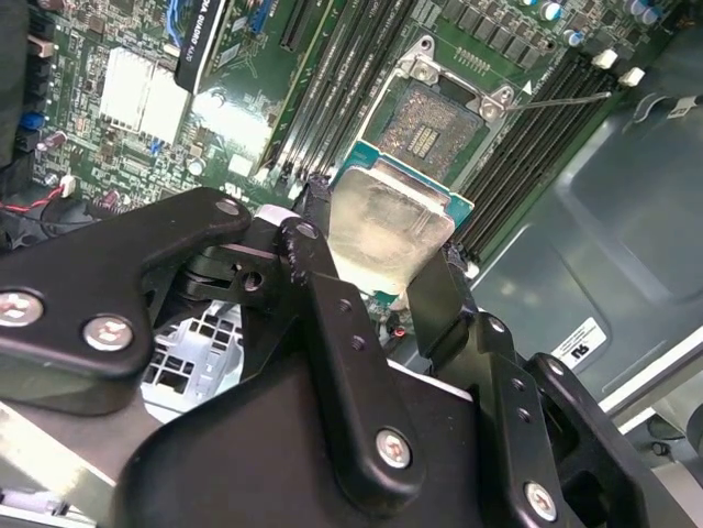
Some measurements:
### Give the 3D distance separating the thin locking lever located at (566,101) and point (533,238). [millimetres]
84 mm.

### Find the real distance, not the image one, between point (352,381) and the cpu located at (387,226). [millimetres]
81 mm.

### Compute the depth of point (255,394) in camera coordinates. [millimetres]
68 mm.

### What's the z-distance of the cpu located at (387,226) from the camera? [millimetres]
143 mm.

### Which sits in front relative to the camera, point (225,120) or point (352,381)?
Point (352,381).

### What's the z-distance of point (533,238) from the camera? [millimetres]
284 mm.

